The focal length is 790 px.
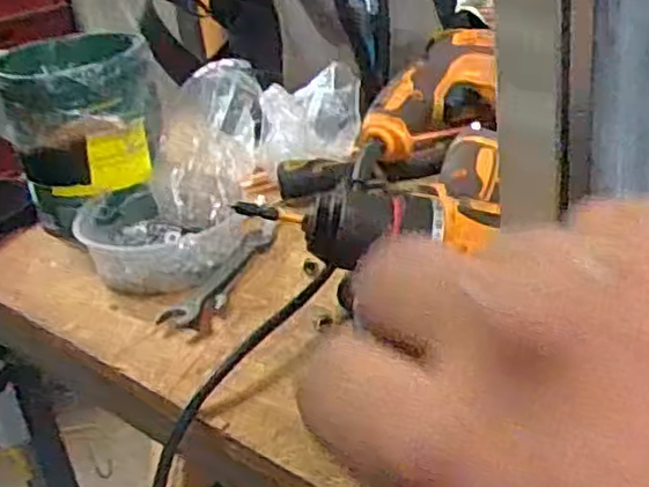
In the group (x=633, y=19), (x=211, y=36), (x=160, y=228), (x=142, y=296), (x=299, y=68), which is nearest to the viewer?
(x=633, y=19)

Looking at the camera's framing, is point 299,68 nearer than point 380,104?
No

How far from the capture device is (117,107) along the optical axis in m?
0.57

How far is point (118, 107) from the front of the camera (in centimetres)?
56.8

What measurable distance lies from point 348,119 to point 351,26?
0.13m

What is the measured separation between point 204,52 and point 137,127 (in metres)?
0.25

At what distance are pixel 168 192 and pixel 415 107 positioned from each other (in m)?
0.20

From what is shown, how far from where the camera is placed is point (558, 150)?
0.29 metres

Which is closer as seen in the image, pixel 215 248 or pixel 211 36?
pixel 215 248

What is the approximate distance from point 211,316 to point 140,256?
83 mm

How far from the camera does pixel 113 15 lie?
7.595 feet

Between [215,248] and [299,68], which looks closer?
[215,248]

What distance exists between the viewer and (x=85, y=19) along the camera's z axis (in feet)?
7.61

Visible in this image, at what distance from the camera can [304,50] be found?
73.2 cm

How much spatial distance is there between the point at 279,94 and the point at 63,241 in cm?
20.1

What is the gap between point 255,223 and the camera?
55.5 cm

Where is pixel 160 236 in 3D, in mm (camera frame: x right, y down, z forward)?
(-114, -5, 551)

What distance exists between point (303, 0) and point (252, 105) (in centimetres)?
16.2

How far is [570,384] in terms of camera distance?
118mm

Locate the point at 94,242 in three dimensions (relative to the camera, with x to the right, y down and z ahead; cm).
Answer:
(-16.1, -0.1, 55.5)

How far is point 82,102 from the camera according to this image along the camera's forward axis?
1.841 ft

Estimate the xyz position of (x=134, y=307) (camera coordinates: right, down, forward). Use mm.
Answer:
(-119, 40, 497)

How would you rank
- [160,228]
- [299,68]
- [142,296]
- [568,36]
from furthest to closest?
[299,68] > [160,228] > [142,296] > [568,36]
